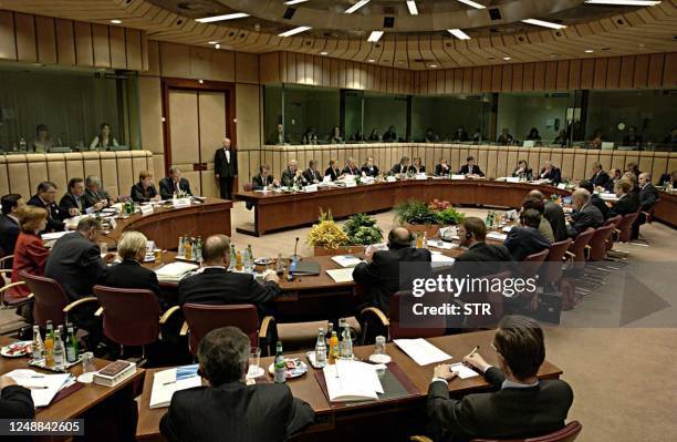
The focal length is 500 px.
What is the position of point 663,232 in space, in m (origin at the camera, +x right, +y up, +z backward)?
(6.25, -0.21, -9.66)

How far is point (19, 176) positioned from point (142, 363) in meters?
5.83

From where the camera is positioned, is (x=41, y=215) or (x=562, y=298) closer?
(x=41, y=215)

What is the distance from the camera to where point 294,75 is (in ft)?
39.6

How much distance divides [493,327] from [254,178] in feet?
19.7

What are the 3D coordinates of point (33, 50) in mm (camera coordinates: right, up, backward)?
(-4695, 2624, -7727)

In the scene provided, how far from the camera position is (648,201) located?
28.4 feet

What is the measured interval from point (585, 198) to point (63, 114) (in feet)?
29.4

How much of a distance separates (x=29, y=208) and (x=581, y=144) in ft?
40.8

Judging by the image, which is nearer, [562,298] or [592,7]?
[562,298]

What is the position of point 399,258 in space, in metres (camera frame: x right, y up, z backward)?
(0.47, -0.29, -3.83)

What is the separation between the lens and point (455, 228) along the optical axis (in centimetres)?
595

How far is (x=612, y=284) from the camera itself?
6535 millimetres

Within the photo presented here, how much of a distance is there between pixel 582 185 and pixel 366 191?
428 centimetres

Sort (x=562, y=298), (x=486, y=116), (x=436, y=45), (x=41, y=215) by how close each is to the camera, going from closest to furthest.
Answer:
(x=41, y=215), (x=562, y=298), (x=436, y=45), (x=486, y=116)

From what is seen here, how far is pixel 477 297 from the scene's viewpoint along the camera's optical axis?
4539 mm

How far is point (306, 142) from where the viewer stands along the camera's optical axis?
1323 centimetres

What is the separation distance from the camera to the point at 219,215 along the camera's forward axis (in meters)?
8.34

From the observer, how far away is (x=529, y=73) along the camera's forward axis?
13.4 m

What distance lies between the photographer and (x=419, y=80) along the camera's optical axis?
15656mm

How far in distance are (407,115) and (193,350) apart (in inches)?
534

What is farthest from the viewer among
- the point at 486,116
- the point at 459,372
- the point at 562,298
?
the point at 486,116
